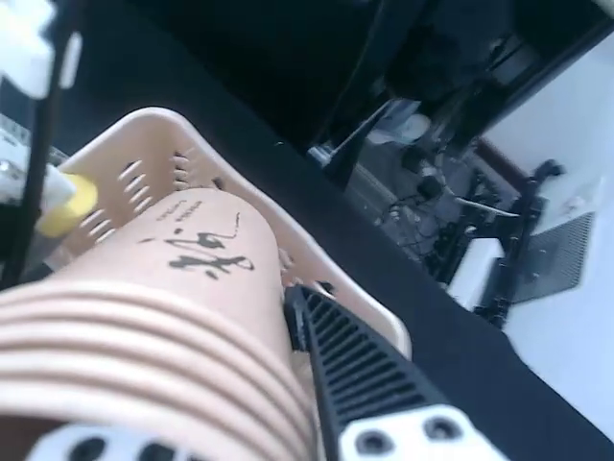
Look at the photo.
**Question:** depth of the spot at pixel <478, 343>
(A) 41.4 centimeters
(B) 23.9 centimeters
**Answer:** A

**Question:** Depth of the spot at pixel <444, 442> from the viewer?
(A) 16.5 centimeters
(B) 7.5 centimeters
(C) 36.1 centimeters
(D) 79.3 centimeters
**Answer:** B

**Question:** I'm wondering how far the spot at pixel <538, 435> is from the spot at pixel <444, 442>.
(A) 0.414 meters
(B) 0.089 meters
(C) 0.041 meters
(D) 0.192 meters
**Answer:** A

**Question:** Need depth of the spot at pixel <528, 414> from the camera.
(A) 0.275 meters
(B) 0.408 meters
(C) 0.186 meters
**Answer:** B

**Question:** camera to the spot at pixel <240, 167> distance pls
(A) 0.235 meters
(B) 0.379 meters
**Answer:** B

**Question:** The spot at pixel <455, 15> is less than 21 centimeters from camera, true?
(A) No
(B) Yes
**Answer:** A

